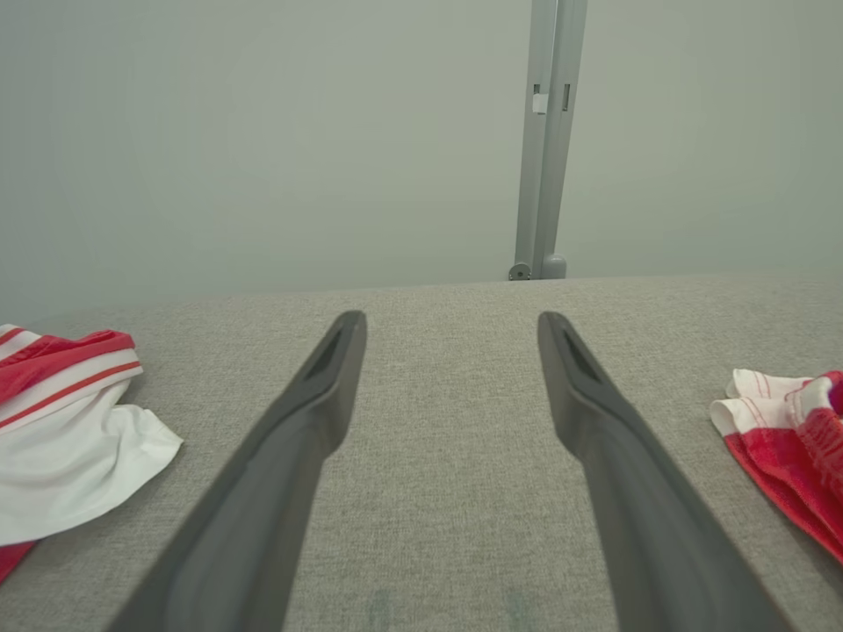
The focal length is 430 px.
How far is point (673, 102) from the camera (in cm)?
60.2
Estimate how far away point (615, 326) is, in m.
0.31
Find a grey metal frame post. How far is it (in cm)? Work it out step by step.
Pixel: (548, 140)
Opposite edges: (522, 138), (569, 142)
Apparent span = sqrt((569 - 522)**2 + (142 - 138)**2) = 47 px
Actual span ~ 7.1 cm
Depth = focal length * actual span / apparent span = 430 * 7.1 / 47 = 65.0 cm
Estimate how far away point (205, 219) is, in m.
0.62
